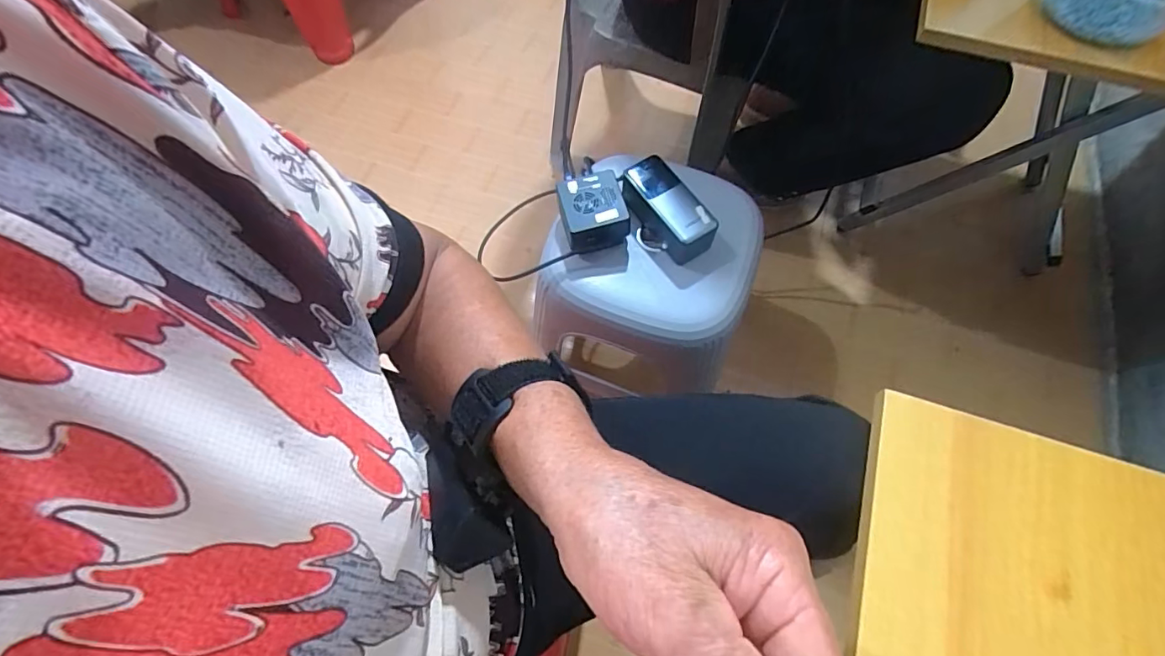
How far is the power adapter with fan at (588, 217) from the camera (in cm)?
64.1
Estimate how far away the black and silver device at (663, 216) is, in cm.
65.7
